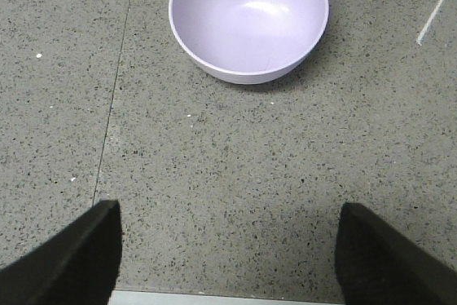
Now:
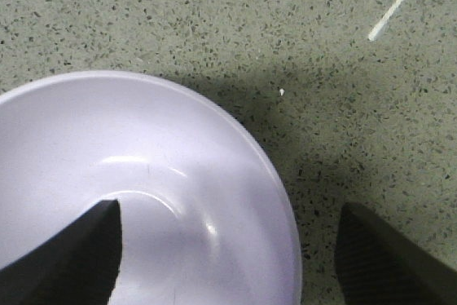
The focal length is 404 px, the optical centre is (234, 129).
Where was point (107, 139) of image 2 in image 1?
out of view
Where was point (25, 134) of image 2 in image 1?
out of view
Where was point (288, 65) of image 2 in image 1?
out of view
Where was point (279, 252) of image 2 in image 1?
[319, 18]
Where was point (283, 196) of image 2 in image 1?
out of view
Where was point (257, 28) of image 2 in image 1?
out of view
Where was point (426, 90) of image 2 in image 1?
out of view
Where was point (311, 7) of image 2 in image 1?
out of view
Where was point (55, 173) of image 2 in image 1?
out of view
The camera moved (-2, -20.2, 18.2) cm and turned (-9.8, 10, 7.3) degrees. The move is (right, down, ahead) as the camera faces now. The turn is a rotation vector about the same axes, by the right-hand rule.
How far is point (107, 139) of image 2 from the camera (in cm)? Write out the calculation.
Same point in image 1: out of view, so can't triangulate
Depth ≈ 17.4 cm
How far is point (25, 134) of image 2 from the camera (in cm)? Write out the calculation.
Same point in image 1: out of view, so can't triangulate
Depth ≈ 15.6 cm
